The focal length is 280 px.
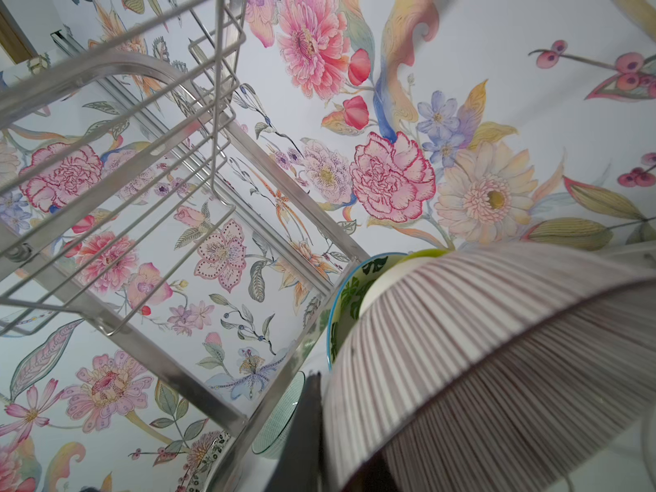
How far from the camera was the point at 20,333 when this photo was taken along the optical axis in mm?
561

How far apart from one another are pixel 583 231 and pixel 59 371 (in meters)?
0.896

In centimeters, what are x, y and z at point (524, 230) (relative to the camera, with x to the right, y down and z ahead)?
(22.3, -1.8, 31.2)

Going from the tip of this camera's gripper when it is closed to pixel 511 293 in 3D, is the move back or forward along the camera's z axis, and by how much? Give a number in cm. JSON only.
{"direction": "back", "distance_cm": 4.2}

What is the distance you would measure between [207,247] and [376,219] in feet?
1.568

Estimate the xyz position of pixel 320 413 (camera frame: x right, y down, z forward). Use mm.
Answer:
(-2, 42, 75)

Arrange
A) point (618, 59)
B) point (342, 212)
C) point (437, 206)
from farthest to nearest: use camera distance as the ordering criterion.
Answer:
point (342, 212) > point (437, 206) > point (618, 59)

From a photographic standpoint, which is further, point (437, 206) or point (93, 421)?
point (93, 421)

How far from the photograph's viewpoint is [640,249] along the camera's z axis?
0.234 metres

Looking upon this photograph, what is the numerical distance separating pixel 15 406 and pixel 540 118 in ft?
3.059

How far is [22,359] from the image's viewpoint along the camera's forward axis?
556 millimetres

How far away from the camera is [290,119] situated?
1.404 ft

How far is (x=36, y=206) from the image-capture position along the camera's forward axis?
606mm

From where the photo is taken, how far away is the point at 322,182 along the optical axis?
49.4 centimetres

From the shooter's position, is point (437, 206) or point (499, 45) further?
point (437, 206)

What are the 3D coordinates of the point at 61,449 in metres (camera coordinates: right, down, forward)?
(-0.524, 0.373, 0.556)

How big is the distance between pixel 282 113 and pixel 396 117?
0.198m

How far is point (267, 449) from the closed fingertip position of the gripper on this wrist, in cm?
34.3

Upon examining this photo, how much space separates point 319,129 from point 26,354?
71.5 centimetres

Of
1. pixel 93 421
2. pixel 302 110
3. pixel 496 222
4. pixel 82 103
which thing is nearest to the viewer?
pixel 496 222

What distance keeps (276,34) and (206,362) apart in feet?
2.162

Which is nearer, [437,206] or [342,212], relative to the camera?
[437,206]

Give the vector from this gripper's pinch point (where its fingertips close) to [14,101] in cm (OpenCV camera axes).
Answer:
(-20.9, -13.7, 8.3)

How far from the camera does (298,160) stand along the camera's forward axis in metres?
0.492

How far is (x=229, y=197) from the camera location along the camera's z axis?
747mm

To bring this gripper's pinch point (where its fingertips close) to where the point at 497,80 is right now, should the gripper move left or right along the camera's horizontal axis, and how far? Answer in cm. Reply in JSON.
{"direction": "right", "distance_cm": 15.0}

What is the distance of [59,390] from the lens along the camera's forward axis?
0.570 metres
